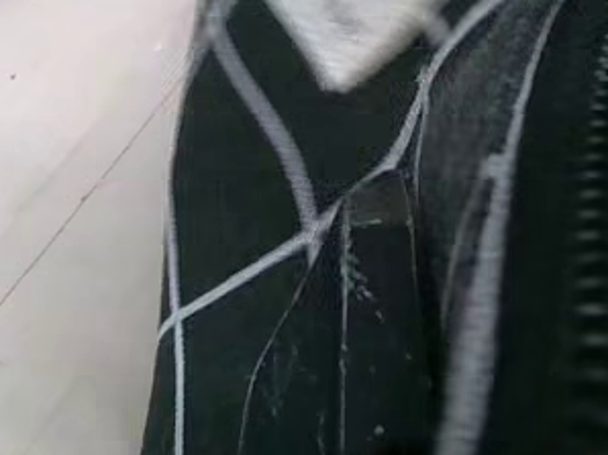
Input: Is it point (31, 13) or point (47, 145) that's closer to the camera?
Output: Going with point (47, 145).
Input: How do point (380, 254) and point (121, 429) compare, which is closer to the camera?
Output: I'd say point (380, 254).
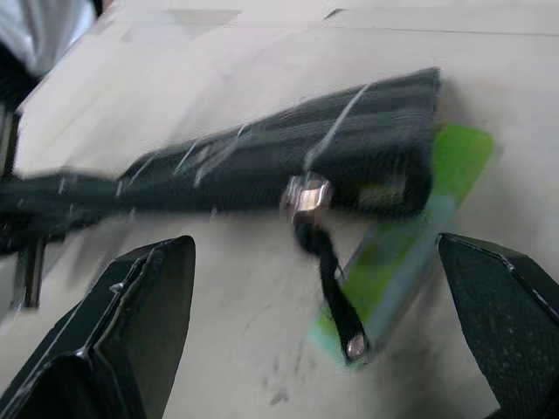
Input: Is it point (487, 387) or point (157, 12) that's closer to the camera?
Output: Going with point (487, 387).
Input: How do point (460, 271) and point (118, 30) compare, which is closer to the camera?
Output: I'd say point (460, 271).
